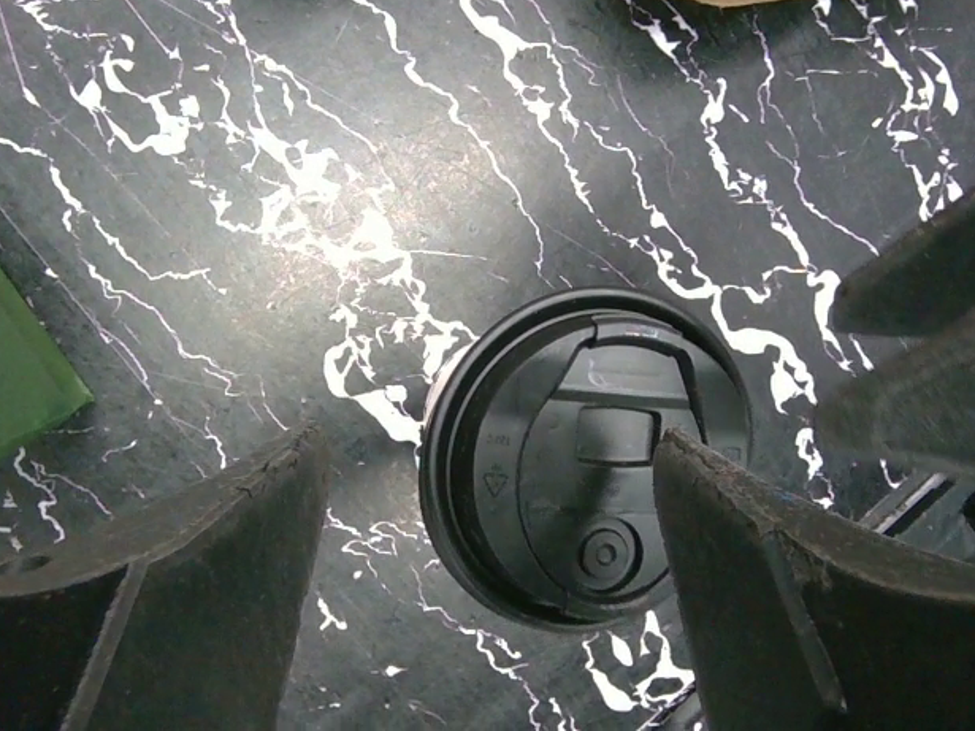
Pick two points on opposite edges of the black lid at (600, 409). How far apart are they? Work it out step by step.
Physical size ≈ 8.7 cm
Opposite edges: (488, 605), (661, 303)
Apparent size = √((661 - 488)² + (605 - 303)²) = 348 px
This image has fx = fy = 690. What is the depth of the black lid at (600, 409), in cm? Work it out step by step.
Depth = focal length · physical size / apparent size = 690 · 8.7 / 348 = 17.2 cm
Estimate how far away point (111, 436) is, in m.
0.252
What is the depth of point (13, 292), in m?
0.235
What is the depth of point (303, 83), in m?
0.265
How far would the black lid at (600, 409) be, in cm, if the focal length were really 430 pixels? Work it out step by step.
Depth = focal length · physical size / apparent size = 430 · 8.7 / 348 = 10.7 cm
